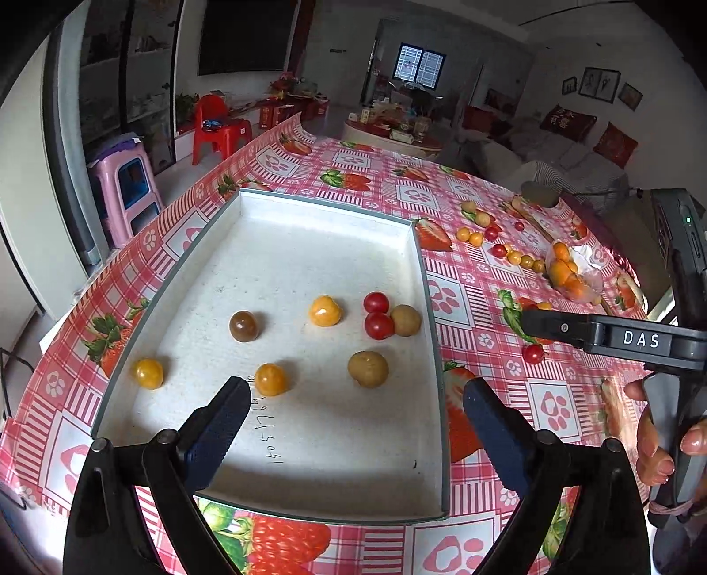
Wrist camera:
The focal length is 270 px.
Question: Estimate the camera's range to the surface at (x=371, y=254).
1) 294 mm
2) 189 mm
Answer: 1

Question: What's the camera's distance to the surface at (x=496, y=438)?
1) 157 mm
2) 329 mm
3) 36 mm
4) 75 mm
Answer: 4

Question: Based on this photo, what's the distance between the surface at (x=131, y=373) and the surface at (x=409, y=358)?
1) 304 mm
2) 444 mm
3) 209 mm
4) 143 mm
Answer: 3

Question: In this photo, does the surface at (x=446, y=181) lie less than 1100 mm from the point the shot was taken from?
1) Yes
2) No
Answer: 1

